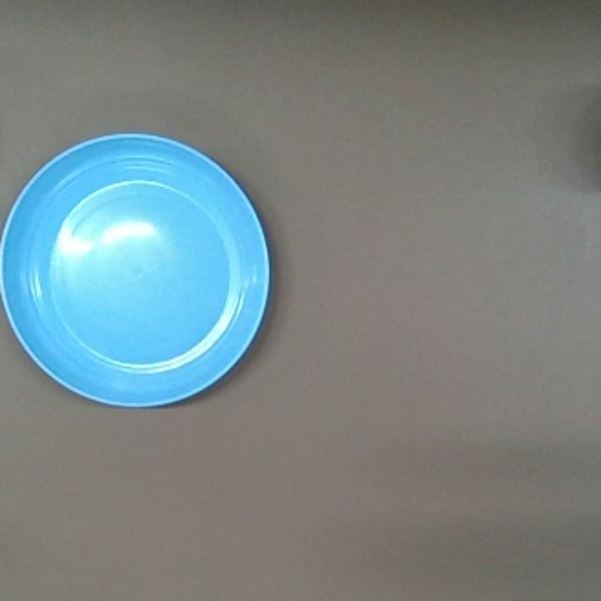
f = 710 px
(1) Compared to 30 cm, is the blue plate wider? (yes/no)
Solution: no
